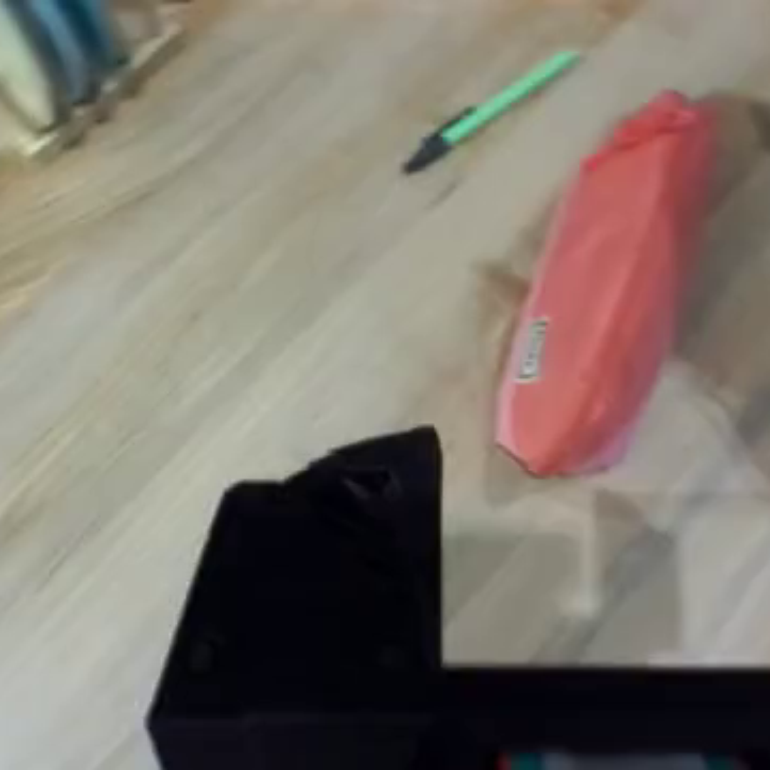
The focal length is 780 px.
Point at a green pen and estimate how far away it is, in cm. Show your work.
Position in the image: (435, 146)
Endpoints: (404, 167), (577, 51)
Size in the image = sqrt((577 - 404)^2 + (167 - 51)^2) = 208 px
Physical size ≈ 14.6 cm
Distance from the camera = focal length * physical size / size in the image = 780 * 14.6 / 208 = 54.8 cm
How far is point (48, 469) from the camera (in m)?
0.448
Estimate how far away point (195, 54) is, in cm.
52.4
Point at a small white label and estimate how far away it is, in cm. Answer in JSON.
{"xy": [531, 364], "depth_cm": 43.1}
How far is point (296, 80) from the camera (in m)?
0.522
